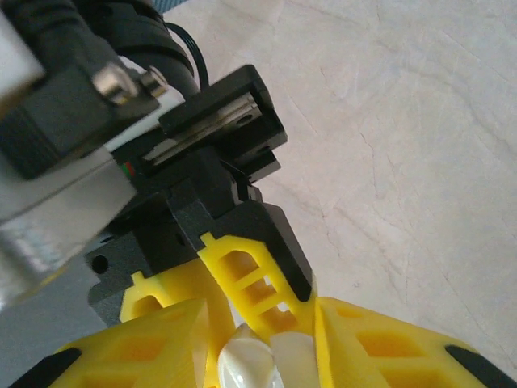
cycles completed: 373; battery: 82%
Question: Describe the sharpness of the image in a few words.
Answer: Slightly soft and grainy

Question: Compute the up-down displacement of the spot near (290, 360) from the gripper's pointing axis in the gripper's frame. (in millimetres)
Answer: 9 mm down

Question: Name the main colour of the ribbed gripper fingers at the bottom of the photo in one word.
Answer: Yellow

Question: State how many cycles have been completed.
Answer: 373 cycles have been completed.

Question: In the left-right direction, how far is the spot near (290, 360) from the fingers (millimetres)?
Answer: 9 mm right

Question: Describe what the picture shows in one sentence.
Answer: Yellow gripper fingers, including those of another black and grey robot gripper, meet around a glossy white object above a pale, marble-like surface.

